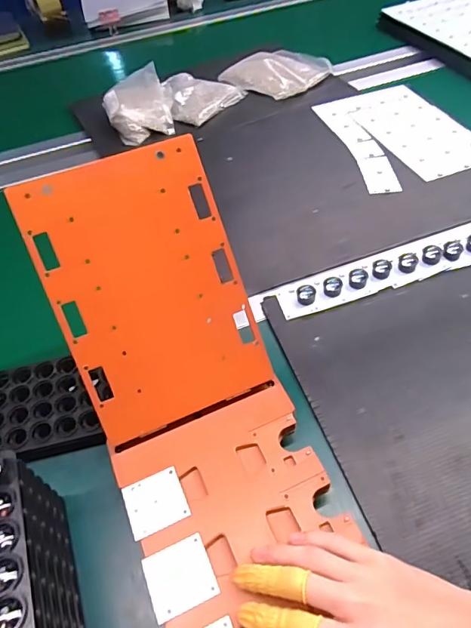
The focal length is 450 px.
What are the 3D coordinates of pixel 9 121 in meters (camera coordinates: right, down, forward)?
(-0.586, -0.500, 1.175)

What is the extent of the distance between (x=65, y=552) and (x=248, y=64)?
0.87 metres

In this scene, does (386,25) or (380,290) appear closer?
(380,290)

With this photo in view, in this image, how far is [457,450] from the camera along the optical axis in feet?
1.34

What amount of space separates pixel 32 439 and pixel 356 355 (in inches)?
13.07

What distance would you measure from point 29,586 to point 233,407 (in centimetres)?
20.7

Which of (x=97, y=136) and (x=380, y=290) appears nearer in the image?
(x=380, y=290)

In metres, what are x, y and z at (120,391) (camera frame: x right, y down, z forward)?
(-0.100, 0.067, 0.395)

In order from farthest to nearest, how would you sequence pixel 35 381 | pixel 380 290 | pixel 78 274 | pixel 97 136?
pixel 97 136, pixel 380 290, pixel 35 381, pixel 78 274

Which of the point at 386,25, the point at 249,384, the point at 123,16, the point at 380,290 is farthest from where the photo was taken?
the point at 123,16

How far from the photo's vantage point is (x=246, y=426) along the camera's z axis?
1.354 ft

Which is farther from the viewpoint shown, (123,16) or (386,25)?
(123,16)

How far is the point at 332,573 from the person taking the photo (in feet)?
1.00

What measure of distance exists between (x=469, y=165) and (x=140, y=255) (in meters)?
0.54

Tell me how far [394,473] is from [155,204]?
31.6 cm

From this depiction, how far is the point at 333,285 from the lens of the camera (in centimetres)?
53.1

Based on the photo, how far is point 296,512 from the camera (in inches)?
14.34

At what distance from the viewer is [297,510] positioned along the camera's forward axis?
365 millimetres

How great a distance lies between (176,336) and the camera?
1.333 ft

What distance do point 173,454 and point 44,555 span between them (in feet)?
0.40

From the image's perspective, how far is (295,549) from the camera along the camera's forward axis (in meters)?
0.33

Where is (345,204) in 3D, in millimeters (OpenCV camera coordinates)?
(155, -155, 641)

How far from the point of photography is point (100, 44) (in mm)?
1154
